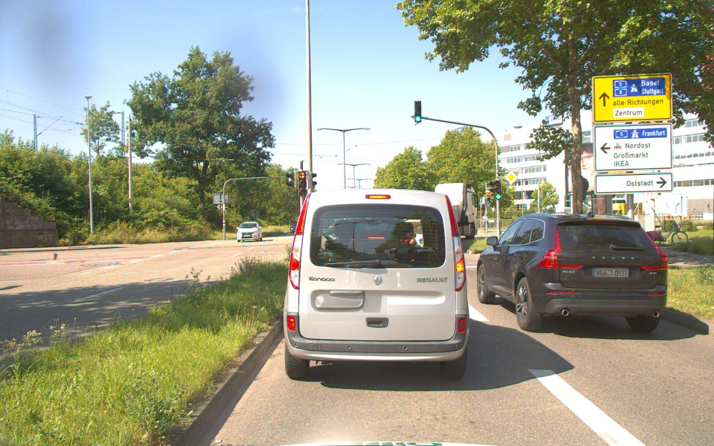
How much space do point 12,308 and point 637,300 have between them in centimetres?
1141

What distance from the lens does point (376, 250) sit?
6.03m

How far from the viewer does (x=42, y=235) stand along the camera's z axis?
135 ft

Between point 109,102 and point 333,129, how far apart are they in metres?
21.0

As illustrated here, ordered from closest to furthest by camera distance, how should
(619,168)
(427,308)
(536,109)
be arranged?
(427,308) < (619,168) < (536,109)

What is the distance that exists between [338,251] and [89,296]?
988cm

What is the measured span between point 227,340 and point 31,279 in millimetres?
15913

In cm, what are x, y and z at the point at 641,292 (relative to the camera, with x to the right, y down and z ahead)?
(352, 88, 759)

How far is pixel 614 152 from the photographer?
15490 millimetres

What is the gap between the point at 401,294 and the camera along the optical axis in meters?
5.33

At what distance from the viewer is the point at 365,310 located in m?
5.31

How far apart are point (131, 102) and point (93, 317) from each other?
63.7 metres

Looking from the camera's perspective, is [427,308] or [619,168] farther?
[619,168]

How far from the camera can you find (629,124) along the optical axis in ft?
50.7

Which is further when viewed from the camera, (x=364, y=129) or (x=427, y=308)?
(x=364, y=129)

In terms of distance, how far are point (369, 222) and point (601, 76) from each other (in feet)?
33.3

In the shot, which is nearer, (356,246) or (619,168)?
(356,246)

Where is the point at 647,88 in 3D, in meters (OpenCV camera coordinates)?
(7.28, -3.20, 15.37)

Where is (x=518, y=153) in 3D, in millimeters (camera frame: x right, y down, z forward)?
(6555, -2636, 25187)

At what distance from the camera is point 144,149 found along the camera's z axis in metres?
69.1

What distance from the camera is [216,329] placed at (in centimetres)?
702

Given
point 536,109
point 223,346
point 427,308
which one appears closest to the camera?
point 427,308

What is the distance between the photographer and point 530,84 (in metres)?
19.9
